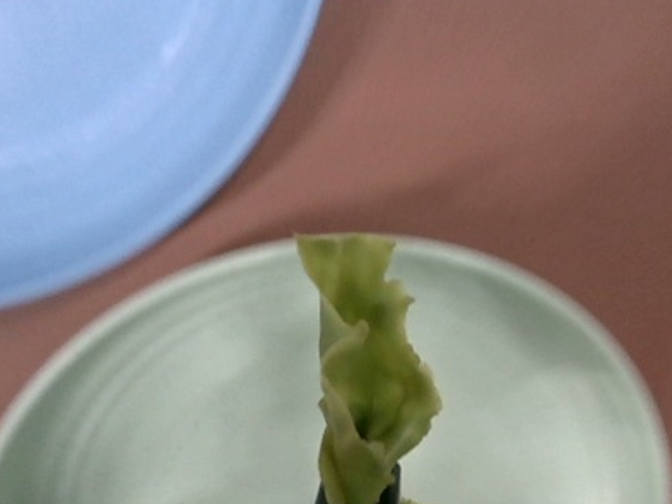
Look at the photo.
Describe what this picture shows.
A gripper holds a crinkled piece of leafy green, likely lettuce, over a pale green plate, with part of a blue plate at the upper left on a brown surface.

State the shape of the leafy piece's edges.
Its edges are wavy and ruffled.

How much farther than the spot at 341,281 is the spot at 660,383 from the camera, in inches?
Just about 2.7 inches.

what depth is the spot at 606,472 at
In inches, please.
About 8.1 inches from the camera.

Quick one: depth of the spot at 455,181, in inches?
The depth is 7.3 inches.

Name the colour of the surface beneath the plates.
Reddish brown

From where the camera sits, does the lettuce at 365,383 lie nearer than the pale green plate at 573,404? Return a boolean.
true

